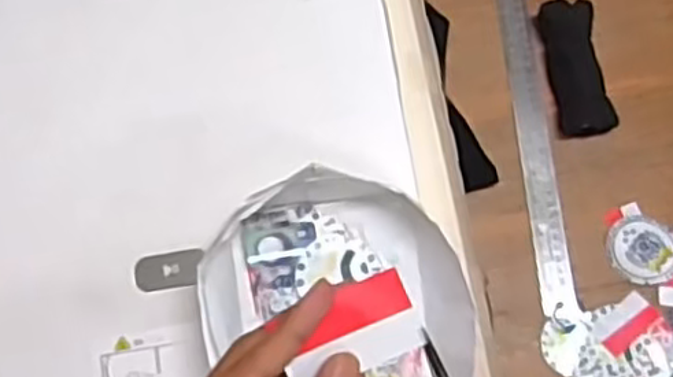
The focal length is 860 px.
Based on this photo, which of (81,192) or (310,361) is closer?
(310,361)

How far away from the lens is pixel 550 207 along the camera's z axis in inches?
30.20

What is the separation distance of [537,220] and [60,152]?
408mm

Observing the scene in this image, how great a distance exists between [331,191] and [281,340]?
221 millimetres

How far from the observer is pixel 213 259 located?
0.532 metres

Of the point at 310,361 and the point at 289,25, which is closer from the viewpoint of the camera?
the point at 310,361

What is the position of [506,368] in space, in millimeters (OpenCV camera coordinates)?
(143, 151, 724)

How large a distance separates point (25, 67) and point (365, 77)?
0.245m

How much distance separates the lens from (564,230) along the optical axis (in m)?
0.761

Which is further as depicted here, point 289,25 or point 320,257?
point 289,25

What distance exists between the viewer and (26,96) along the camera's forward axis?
617 millimetres

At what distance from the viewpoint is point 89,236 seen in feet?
1.914

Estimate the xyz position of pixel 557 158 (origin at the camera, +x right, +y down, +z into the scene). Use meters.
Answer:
(0.198, -0.027, 0.778)

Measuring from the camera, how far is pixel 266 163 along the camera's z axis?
0.596 meters

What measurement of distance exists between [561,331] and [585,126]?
178 mm

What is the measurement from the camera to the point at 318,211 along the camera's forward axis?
584mm

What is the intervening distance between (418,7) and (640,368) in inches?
13.96

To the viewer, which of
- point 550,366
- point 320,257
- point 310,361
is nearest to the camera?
point 310,361

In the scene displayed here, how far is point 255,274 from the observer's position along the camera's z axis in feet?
1.842

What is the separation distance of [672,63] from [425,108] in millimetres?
321

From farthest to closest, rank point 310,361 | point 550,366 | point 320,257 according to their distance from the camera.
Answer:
1. point 550,366
2. point 320,257
3. point 310,361

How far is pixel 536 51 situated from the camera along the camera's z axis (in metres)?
0.805

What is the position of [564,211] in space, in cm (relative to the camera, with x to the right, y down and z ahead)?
(20.2, 2.1, 76.8)
